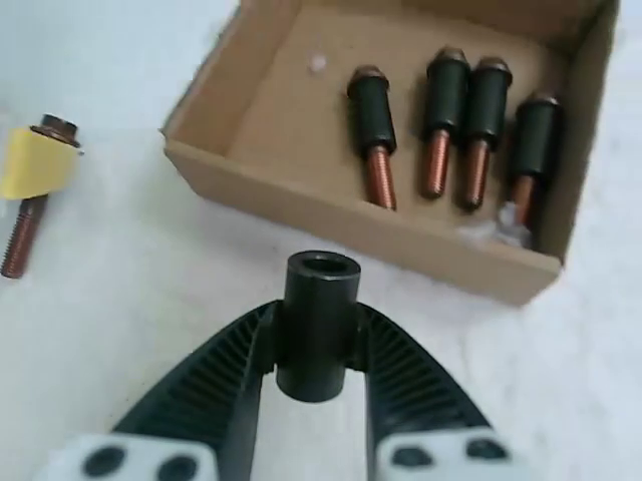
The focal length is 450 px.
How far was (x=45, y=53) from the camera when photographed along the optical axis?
0.851 feet

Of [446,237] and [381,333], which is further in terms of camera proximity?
[446,237]

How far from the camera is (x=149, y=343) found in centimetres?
19.4

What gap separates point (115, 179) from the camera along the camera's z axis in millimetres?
226

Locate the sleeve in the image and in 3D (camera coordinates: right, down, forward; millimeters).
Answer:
(321, 286), at (-2, 11, 109)

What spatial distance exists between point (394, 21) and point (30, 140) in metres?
0.177

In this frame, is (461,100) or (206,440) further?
(461,100)

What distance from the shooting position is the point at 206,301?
0.655 feet

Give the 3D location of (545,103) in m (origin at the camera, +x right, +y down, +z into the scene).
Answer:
(0.088, -0.057, 0.187)

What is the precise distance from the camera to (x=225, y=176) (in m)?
0.176

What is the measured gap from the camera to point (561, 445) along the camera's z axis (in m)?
0.170

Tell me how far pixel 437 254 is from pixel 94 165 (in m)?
0.176

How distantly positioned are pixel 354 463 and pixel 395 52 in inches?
7.41

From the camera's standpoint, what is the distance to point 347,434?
0.575ft

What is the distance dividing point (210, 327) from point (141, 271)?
1.70 inches

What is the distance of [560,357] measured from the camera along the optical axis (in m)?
0.182

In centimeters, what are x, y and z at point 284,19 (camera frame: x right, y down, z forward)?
(-2.4, -11.2, 23.0)

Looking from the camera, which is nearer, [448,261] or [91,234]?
[448,261]
